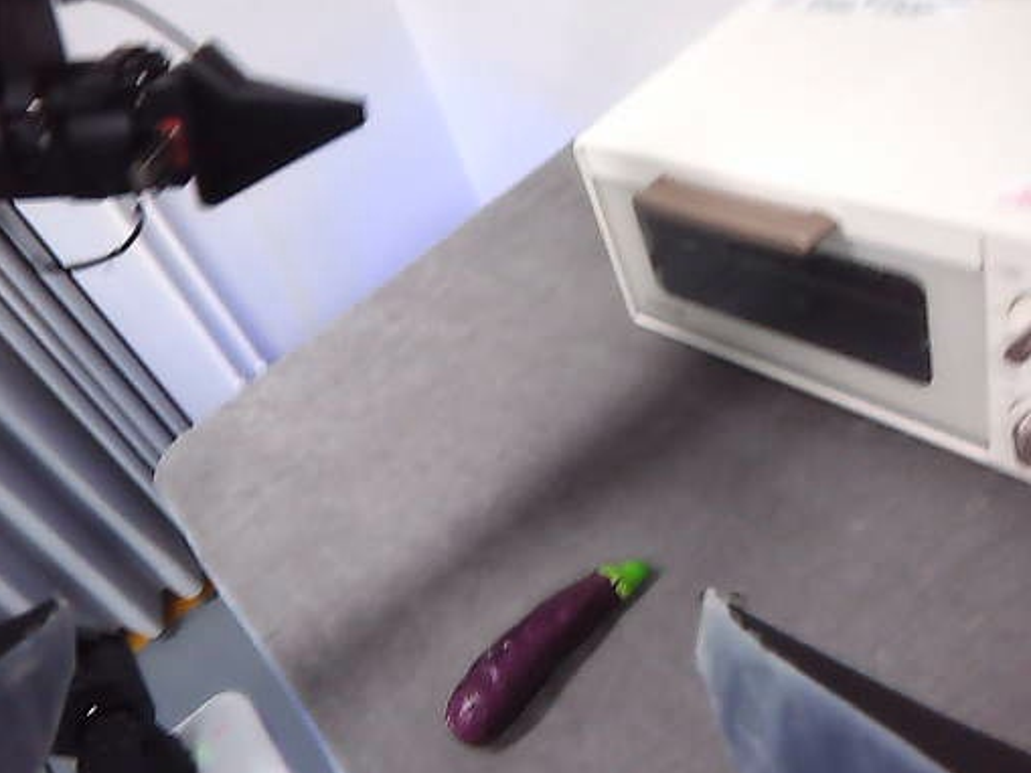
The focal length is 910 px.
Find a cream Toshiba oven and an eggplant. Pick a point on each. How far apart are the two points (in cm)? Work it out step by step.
Cream Toshiba oven: pixel (829, 268), depth ≈ 54.1 cm
Eggplant: pixel (543, 642), depth ≈ 57.7 cm
Difference in the image plane ≈ 28.1 cm
Depth difference = 57.7 - 54.1 = 3.6 cm
Total distance = √(difference in the image plane² + depth difference²) = √(28.1² + 3.6²) = 28.3 cm
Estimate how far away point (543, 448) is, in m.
0.743
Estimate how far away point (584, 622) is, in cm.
58.9
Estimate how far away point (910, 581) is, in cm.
54.2
